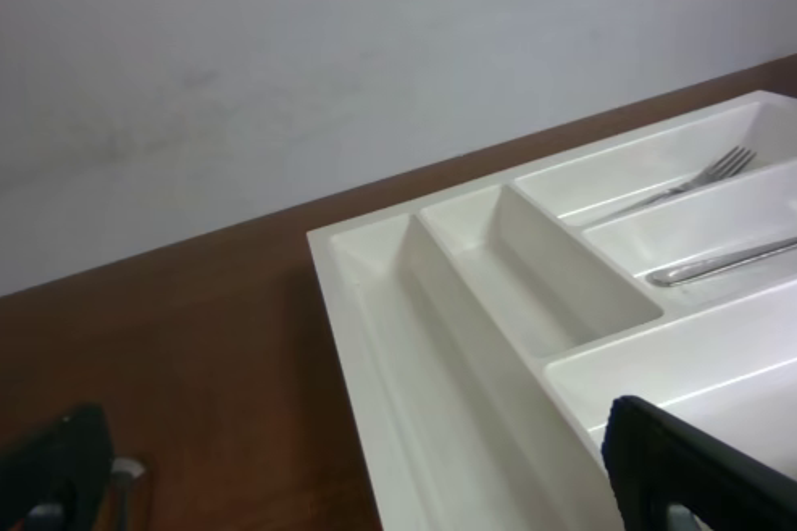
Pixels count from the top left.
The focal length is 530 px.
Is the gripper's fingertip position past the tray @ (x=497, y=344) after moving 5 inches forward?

no

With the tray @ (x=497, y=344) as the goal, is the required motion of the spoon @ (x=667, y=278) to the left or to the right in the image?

left

